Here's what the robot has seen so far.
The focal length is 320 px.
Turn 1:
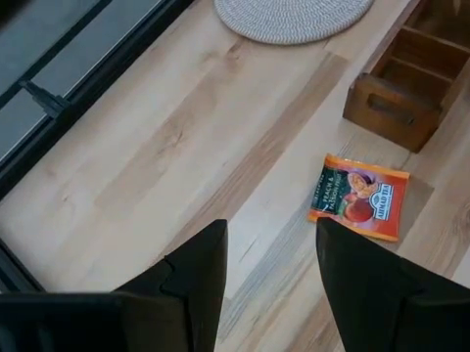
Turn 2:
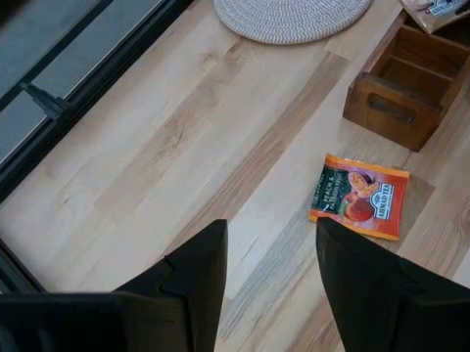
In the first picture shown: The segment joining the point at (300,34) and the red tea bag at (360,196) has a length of 19.6 centimeters.
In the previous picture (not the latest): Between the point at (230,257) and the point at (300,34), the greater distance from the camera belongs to the point at (300,34).
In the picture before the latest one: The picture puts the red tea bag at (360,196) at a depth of 27.3 centimeters.
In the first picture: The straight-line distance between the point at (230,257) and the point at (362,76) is 18.8 centimeters.
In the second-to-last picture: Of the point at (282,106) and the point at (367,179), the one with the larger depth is the point at (282,106).
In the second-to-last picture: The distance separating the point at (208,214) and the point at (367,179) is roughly 14.8 centimeters.
